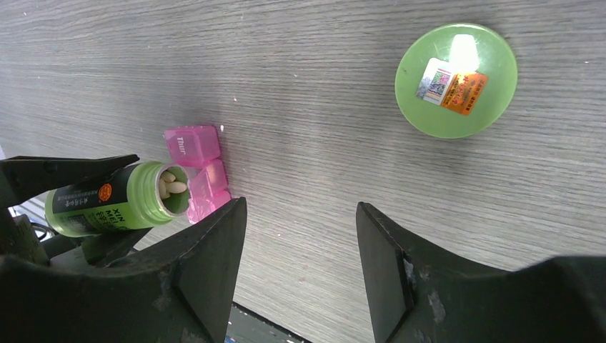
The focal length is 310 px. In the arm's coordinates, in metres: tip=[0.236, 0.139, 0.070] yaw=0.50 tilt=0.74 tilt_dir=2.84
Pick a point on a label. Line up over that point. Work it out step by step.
Label: pixel (451, 88)
Spot straight below the gripper: (350, 170)
Error right in the picture ≈ 0.054 m
Error up in the picture ≈ 0.056 m
Picture right, in the arm's axes = (cos(yaw), sin(yaw)) = (cos(0.50), sin(0.50)) = (0.878, 0.479)
Picture up, in the arm's axes = (-sin(yaw), cos(yaw)) = (-0.479, 0.878)
Move = error right × picture right + error up × picture up = 0.054 × (0.878, 0.479) + 0.056 × (-0.479, 0.878) = (0.021, 0.075) m
New position = tip + move = (0.236, 0.139) + (0.021, 0.075) = (0.257, 0.214) m
Length of the move = √(0.021² + 0.075²) = 0.078 m
Lined up to begin with (within 0.02 m)? 0.078 ≥ 0.02, so no
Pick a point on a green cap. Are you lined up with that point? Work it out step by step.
Green cap: pixel (457, 68)
Spot straight below the gripper: (350, 170)
Error right in the picture ≈ 0.055 m
Error up in the picture ≈ 0.065 m
Picture right, in the arm's axes = (cos(yaw), sin(yaw)) = (cos(0.50), sin(0.50)) = (0.878, 0.479)
Picture up, in the arm's axes = (-sin(yaw), cos(yaw)) = (-0.479, 0.878)
Move = error right × picture right + error up × picture up = 0.055 × (0.878, 0.479) + 0.065 × (-0.479, 0.878) = (0.017, 0.083) m
New position = tip + move = (0.236, 0.139) + (0.017, 0.083) = (0.253, 0.222) m
Length of the move = √(0.017² + 0.083²) = 0.085 m
Lined up (within 0.02 m)? 0.085 ≥ 0.02, so no
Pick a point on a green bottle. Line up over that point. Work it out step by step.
Green bottle: pixel (110, 204)
Spot straight below the gripper: (350, 170)
Error right in the picture ≈ -0.144 m
Error up in the picture ≈ -0.030 m
Picture right, in the arm's axes = (cos(yaw), sin(yaw)) = (cos(0.50), sin(0.50)) = (0.878, 0.479)
Picture up, in the arm's axes = (-sin(yaw), cos(yaw)) = (-0.479, 0.878)
Move = error right × picture right + error up × picture up = -0.144 × (0.878, 0.479) + (-0.030) × (-0.479, 0.878) = (-0.112, -0.095) m
New position = tip + move = (0.236, 0.139) + (-0.112, -0.095) = (0.124, 0.044) m
Length of the move = √((-0.112)² + (-0.095)²) = 0.147 m
Lined up to begin with (within 0.02 m)? 0.147 ≥ 0.02, so no
